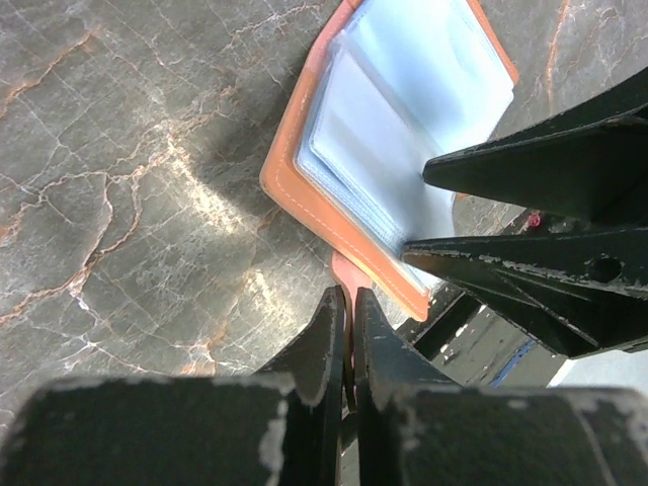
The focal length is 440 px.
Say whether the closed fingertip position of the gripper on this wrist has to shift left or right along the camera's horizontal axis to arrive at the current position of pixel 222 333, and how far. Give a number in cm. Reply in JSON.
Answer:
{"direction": "left", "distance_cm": 5.0}

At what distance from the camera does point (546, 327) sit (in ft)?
0.547

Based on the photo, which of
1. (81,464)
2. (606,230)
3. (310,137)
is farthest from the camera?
(310,137)

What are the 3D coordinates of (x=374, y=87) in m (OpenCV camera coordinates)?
(0.021, -0.063, 0.178)

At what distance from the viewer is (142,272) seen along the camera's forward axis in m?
0.159

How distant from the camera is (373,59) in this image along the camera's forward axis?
185 millimetres

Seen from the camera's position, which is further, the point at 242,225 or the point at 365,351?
the point at 242,225

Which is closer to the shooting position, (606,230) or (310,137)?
(606,230)

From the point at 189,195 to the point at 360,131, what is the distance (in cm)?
6.7

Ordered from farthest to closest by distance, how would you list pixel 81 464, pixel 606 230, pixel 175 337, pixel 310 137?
pixel 175 337 > pixel 310 137 > pixel 606 230 > pixel 81 464

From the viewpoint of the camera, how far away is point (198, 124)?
16.0 cm

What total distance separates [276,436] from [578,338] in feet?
0.544

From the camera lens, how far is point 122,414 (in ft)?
0.108

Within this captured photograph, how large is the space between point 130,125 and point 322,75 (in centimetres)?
7.0

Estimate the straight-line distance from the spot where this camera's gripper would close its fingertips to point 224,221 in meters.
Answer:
0.059

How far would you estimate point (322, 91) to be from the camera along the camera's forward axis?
156 mm

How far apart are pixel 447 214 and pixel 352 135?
69mm

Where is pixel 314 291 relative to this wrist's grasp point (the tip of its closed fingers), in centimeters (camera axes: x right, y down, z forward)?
(-1.4, 0.3, 5.0)

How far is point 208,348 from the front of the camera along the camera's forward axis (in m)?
0.177

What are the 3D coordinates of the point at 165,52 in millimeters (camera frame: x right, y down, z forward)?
(-53, -64, 150)

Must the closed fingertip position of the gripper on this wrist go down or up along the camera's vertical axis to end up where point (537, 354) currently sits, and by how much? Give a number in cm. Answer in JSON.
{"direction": "down", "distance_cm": 6.4}

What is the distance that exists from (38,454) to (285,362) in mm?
56

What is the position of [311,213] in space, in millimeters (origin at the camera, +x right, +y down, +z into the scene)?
(-4, -10, 147)

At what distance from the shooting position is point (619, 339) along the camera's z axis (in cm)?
13.8

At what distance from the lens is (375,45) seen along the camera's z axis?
18.6cm

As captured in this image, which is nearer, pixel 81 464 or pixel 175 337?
pixel 81 464

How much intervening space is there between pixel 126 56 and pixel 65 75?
0.019m
